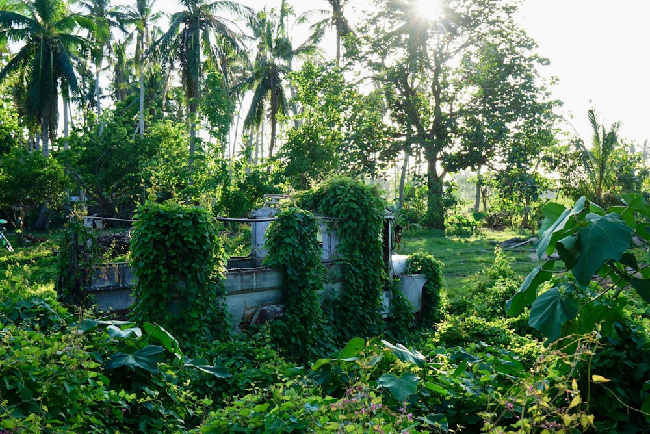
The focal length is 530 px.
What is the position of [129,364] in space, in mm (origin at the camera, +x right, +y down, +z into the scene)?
(-1139, 859, 3105)

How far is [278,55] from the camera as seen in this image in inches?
1277

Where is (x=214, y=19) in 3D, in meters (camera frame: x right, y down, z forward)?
(-6.25, -11.17, 30.16)

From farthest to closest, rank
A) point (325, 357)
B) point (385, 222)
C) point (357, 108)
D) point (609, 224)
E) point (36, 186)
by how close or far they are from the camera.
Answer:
point (357, 108)
point (36, 186)
point (385, 222)
point (325, 357)
point (609, 224)

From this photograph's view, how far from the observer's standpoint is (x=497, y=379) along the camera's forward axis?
3.92 meters

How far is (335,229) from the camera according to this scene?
978 cm

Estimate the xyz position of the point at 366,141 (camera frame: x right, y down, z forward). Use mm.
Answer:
(1943, -3534, 25156)

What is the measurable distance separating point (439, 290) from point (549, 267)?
908 centimetres

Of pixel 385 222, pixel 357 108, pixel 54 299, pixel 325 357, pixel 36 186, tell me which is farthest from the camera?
pixel 357 108

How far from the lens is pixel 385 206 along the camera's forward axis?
10.5m

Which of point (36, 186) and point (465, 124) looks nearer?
point (36, 186)

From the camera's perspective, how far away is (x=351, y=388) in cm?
271

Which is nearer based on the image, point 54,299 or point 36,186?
point 54,299

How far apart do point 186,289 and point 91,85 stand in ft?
135

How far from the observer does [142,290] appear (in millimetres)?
6738

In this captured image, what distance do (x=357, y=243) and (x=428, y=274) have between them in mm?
2368

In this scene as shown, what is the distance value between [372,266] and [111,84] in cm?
4658

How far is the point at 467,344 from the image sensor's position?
29.9 feet

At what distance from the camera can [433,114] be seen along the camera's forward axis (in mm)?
26875

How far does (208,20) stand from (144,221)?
26131mm

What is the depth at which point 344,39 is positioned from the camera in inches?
1040

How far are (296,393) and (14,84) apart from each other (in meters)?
36.1

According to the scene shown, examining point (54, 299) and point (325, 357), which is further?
point (325, 357)
